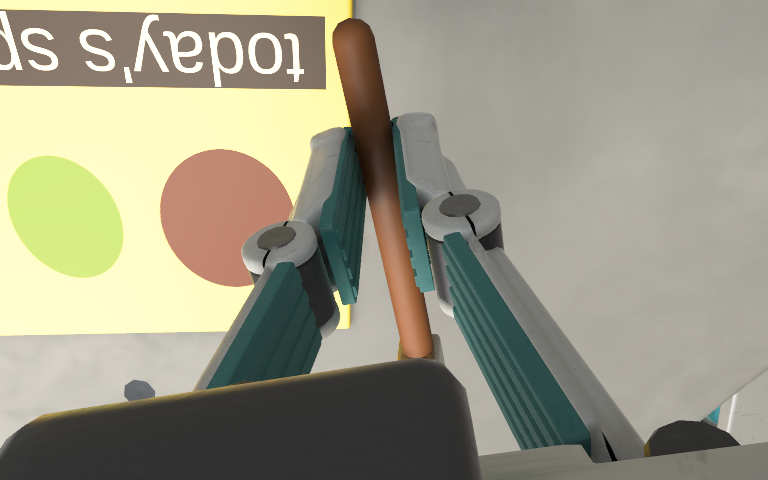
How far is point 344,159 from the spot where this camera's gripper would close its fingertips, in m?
0.015

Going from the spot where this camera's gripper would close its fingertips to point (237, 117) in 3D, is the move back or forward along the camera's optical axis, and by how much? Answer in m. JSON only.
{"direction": "forward", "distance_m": 0.120}

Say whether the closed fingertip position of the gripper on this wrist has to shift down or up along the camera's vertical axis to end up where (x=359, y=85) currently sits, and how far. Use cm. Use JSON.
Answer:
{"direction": "up", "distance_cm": 2.5}

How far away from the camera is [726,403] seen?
746 millimetres

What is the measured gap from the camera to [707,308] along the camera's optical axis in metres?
0.391

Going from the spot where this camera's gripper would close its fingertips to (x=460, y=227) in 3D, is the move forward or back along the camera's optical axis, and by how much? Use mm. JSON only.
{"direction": "back", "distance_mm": 53}

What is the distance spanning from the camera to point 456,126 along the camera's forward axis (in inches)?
12.17

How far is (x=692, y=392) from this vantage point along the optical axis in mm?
436

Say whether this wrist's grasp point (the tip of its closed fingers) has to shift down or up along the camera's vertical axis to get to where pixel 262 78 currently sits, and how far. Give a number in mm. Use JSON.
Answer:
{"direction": "up", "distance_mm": 60}

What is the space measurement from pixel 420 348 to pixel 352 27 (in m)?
0.114

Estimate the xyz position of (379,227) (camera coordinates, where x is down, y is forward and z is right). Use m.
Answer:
(-0.004, 0.188, -0.001)

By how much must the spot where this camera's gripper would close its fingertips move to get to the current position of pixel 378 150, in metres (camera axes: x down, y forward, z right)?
(-0.009, 0.001, 0.000)

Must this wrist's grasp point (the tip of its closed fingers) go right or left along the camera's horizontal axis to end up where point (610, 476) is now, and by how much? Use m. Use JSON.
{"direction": "right", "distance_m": 0.021}

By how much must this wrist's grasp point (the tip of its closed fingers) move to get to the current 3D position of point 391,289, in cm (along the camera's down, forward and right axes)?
(3.4, 3.0, 0.4)

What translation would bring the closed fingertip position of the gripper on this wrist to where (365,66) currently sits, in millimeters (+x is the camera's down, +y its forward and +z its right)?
(-30, -12, -4)

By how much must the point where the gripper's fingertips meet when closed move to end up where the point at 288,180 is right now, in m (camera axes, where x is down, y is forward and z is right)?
(-0.014, 0.140, -0.050)

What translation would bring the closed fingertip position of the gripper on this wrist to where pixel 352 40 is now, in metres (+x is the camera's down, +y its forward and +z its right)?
(-0.036, -0.015, -0.007)

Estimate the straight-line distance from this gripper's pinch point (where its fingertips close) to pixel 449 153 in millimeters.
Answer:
153
